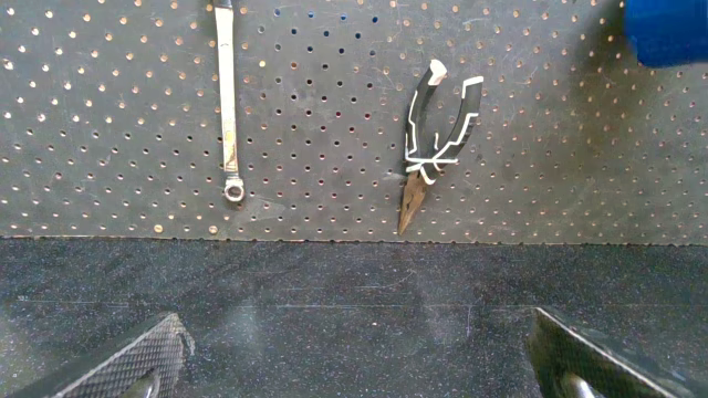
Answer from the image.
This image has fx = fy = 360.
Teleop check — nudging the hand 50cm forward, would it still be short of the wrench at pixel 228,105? No
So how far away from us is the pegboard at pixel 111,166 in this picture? Around 32.1cm
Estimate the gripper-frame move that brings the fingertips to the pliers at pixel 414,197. Right by 5.1cm, down by 8.2cm, forward by 25.2cm
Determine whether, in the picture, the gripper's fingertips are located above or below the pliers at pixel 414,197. Below
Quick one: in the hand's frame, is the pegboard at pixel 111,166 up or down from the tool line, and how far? Down by 4.2cm
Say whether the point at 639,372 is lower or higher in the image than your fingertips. Lower
